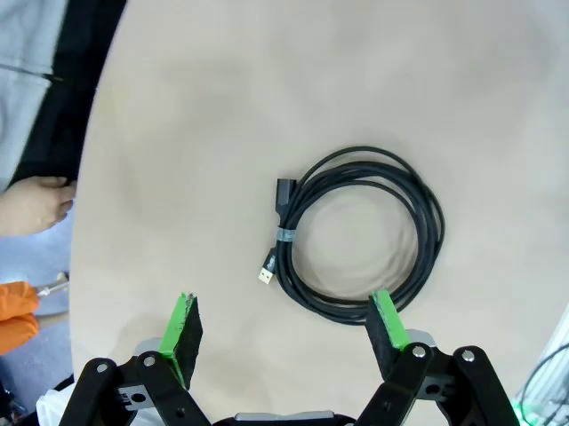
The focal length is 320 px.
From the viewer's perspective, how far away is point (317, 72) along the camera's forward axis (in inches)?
10.66

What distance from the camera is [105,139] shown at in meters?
0.319

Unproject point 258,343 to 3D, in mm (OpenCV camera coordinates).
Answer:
(-27, 133, 325)

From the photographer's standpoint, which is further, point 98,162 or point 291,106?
point 98,162

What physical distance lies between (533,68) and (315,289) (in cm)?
32.3

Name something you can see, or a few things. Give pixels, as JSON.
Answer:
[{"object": "tie", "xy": [285, 236]}]

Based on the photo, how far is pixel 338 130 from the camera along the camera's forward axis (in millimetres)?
277

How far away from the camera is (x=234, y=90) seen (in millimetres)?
286

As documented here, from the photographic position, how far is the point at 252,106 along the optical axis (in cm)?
28.6

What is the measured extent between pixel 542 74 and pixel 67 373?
8.263 feet

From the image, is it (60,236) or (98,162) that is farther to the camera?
(60,236)

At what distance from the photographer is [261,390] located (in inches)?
13.24

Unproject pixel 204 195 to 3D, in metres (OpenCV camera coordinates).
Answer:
(-0.077, -0.022, 0.308)

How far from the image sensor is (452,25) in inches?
9.41

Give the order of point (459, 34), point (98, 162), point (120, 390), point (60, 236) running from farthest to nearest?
point (60, 236) → point (98, 162) → point (459, 34) → point (120, 390)

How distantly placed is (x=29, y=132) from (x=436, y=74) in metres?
0.493

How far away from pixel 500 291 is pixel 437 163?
0.150m

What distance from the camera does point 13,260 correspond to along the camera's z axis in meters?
1.564
